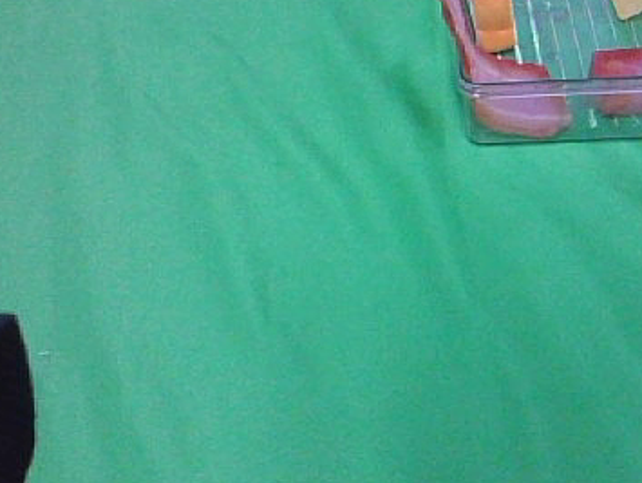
Give the depth of the spot at 281,82 relative to the camera. No need to be exact. Spell it out. forty-nine centimetres
Give the depth of the spot at 230,418 relative to the camera. No need to be exact. Spell it out. thirty-nine centimetres
Give the depth of the spot at 141,44 relative to the camera. No need to be exact. Spell it out. fifty-two centimetres
Give the depth of the spot at 257,331 relative to the camera. No need to be exact. Spell it out. forty-one centimetres
Give the depth of the spot at 109,42 relative to the camera. No need to be exact. Spell it out. fifty-two centimetres
Give the depth of the spot at 590,362 relative to the camera. No need to be exact. Spell it out. thirty-eight centimetres
